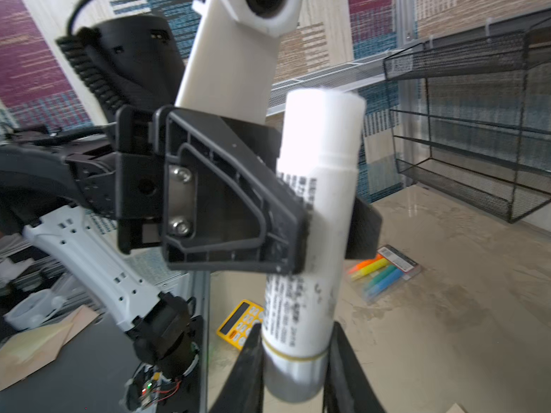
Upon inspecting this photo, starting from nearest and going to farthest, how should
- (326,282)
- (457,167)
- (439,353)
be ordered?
1. (326,282)
2. (439,353)
3. (457,167)

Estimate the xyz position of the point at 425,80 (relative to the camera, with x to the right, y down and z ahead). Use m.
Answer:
(0.414, -0.325, 0.619)

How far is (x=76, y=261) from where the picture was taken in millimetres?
365

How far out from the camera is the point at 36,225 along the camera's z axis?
349 mm

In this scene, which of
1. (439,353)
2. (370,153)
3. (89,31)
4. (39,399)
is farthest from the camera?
(370,153)

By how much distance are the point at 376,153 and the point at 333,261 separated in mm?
787

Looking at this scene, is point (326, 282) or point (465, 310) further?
point (465, 310)

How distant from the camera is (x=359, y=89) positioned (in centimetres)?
67.8

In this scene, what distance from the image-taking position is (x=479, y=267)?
437 mm

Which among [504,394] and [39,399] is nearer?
[504,394]

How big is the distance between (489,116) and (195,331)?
790mm

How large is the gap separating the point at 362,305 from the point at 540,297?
286 mm

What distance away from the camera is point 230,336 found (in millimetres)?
478

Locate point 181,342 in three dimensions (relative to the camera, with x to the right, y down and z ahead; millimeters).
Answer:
(-164, 226, 442)

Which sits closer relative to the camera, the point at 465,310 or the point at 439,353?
the point at 439,353

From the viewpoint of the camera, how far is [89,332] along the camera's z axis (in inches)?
25.26

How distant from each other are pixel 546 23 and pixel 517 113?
162 mm

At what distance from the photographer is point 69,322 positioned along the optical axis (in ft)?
2.271

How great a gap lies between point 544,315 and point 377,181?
1.739 ft

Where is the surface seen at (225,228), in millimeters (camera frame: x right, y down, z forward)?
(-22, 9, 112)

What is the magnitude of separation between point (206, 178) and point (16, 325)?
992 mm

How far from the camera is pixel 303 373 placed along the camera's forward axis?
2.93 inches

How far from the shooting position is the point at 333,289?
71 millimetres
